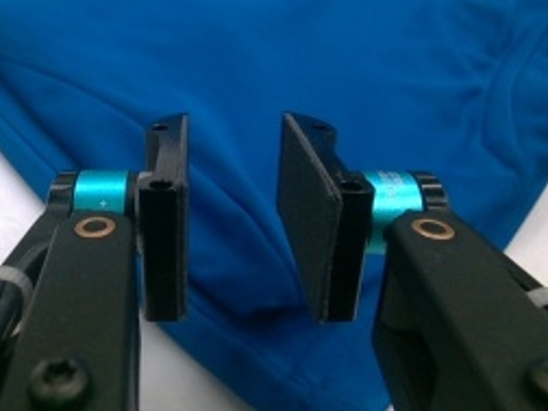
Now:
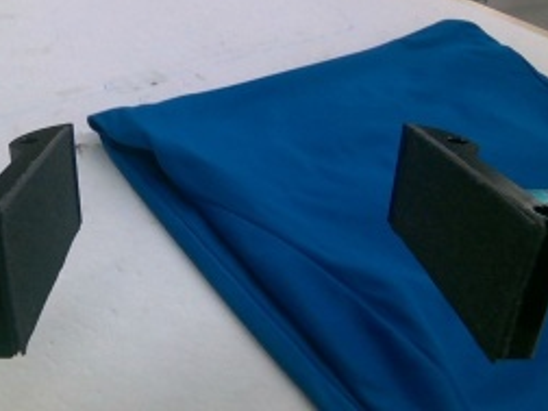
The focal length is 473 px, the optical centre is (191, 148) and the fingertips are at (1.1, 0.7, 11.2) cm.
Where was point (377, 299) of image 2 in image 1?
[215, 181]
